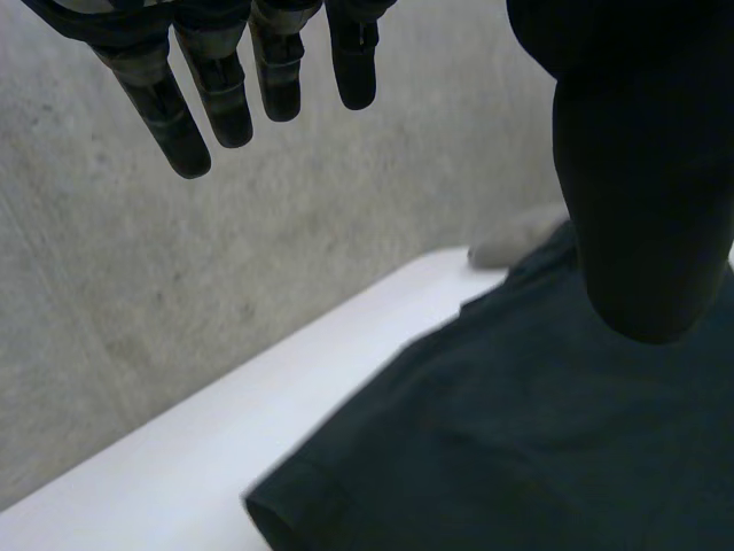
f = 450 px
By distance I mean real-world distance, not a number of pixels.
* **est. distance the point at [392, 118] to the point at [92, 317]:** 27.2 inches
* **the point at [92, 317] camera depth:** 23.0 inches
* **point-to-point distance the point at [13, 115]–the point at [486, 66]:** 42.8 inches
* **camera distance difference the point at [254, 71] vs the point at [13, 115]:** 8.4 inches
